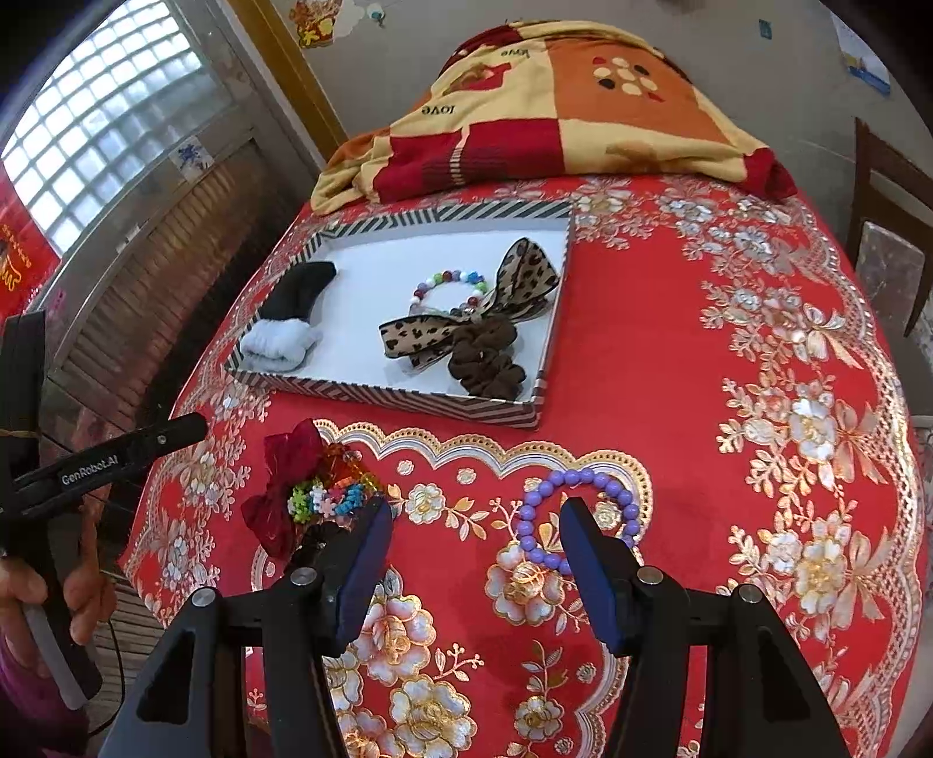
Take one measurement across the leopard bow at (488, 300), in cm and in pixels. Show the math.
Real size ≈ 13.4 cm
Edge pixels: (398, 357), (550, 263)
Apparent size = √((550 − 398)² + (357 − 263)²) = 179 px
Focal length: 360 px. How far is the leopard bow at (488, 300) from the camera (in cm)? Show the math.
Depth = focal length × real size / apparent size = 360 × 13.4 / 179 = 26.9 cm
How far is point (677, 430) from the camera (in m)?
0.203
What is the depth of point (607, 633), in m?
0.067
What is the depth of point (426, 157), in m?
0.411
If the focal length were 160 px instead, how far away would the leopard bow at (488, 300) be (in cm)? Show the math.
Depth = focal length × real size / apparent size = 160 × 13.4 / 179 = 12.0 cm
